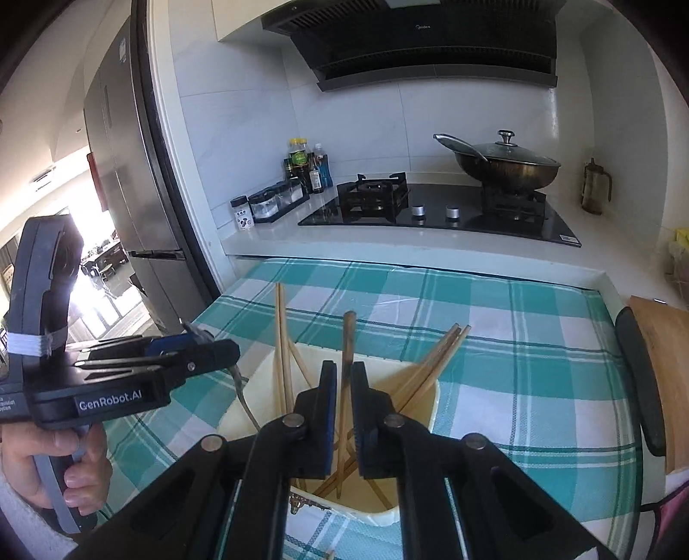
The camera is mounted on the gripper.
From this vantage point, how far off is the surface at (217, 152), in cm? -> 68.0 centimeters
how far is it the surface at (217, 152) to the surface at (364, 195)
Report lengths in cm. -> 49.0 centimeters
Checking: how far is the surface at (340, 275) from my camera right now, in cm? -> 56.8 centimeters
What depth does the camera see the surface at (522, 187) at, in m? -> 0.498 meters
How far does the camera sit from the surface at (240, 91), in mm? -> 675 millimeters
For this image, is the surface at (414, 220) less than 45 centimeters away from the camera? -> No
